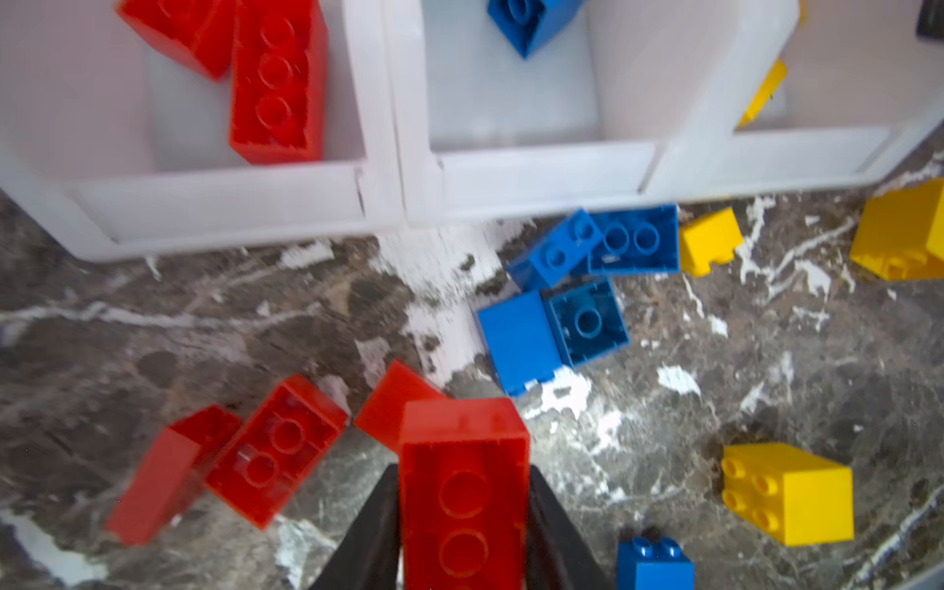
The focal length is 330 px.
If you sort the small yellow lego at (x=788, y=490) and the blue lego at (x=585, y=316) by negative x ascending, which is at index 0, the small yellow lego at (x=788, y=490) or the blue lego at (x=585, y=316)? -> the small yellow lego
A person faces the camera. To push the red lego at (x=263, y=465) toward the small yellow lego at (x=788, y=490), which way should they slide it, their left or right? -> left
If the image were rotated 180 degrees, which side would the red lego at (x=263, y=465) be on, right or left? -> right
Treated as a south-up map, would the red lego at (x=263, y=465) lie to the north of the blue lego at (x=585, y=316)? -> yes
